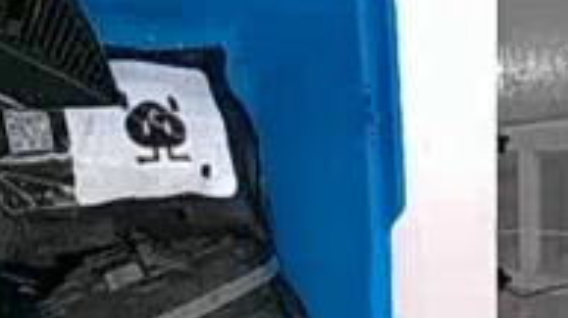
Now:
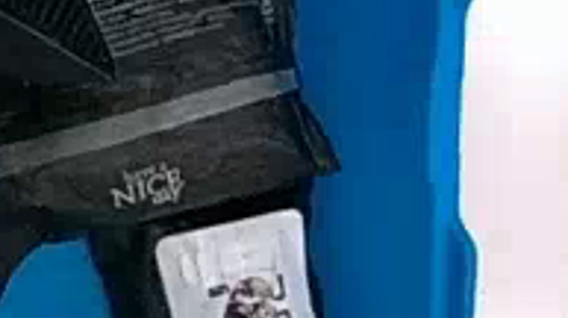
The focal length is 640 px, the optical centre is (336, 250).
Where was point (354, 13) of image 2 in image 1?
[312, 227]
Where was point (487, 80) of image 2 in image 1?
[409, 242]
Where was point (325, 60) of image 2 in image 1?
[291, 255]
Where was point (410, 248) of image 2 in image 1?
out of view
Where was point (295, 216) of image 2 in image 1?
out of view
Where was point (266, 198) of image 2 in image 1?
out of view
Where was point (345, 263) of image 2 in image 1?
out of view
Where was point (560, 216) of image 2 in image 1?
out of view
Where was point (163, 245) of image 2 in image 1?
out of view
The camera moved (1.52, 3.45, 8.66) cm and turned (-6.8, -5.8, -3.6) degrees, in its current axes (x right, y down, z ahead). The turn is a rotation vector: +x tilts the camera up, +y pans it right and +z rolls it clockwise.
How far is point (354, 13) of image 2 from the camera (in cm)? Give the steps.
Match in image 1: (312, 227)
Lens distortion: small
With the camera's turn undone = (312, 227) rotated by (6.8, 5.8, 3.6) degrees = (381, 151)
Parallax in y = 151 - 13 = 138 px
Pixels from centre = 151 - 250 = -99 px
Depth = (focal length * move down - pixels from centre * move ahead) / parallax = (640 * 3.45 - (-99) * 8.66) / 138 = (2208 - (-857.34)) / 138 = 3065.34 / 138 = 22.2 cm
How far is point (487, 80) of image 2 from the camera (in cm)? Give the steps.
Match in image 1: (409, 242)
Lens distortion: small
With the camera's turn undone = (409, 242) rotated by (6.8, 5.8, 3.6) degrees = (479, 172)
Parallax in y = 172 - 80 = 92 px
Pixels from centre = 172 - 250 = -78 px
Depth = (focal length * move down - pixels from centre * move ahead) / parallax = (640 * 3.45 - (-78) * 8.66) / 92 = (2208 - (-675.48)) / 92 = 2883.48 / 92 = 31.3 cm
